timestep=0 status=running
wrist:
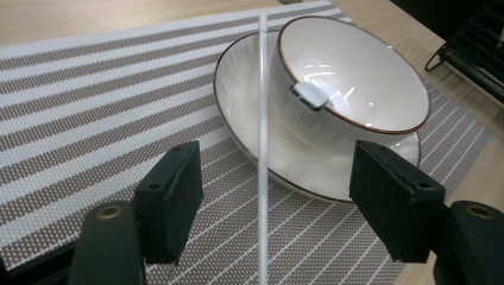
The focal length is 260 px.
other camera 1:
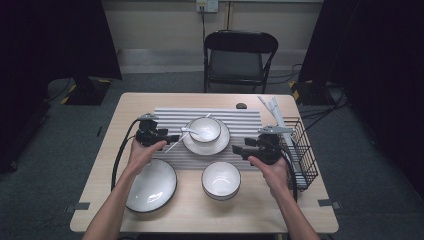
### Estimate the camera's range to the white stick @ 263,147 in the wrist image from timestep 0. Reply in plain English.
It's about 0.163 m away.

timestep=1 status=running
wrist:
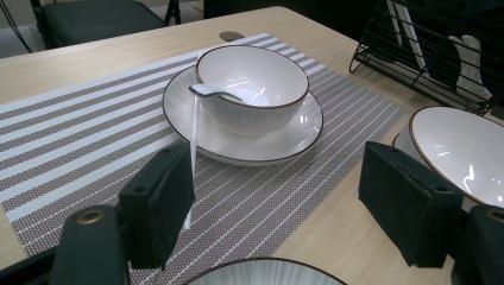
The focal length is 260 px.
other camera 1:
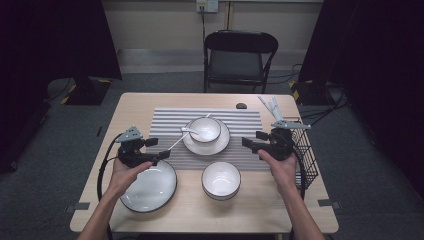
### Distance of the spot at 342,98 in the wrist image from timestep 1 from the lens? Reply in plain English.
I'd say 0.392 m.

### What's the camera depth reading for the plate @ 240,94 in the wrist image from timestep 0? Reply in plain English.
That's 0.219 m.

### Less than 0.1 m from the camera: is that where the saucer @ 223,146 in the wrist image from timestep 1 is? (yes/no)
No

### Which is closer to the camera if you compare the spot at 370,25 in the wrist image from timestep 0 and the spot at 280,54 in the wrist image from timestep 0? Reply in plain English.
The spot at 280,54 in the wrist image from timestep 0, by the look of it.

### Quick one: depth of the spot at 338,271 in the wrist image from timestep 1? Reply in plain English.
I'd estimate 0.207 m.

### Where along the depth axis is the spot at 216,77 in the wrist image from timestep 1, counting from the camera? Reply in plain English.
Roughly 0.279 m from the viewpoint.

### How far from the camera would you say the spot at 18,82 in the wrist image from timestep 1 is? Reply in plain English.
It's 0.301 m away.

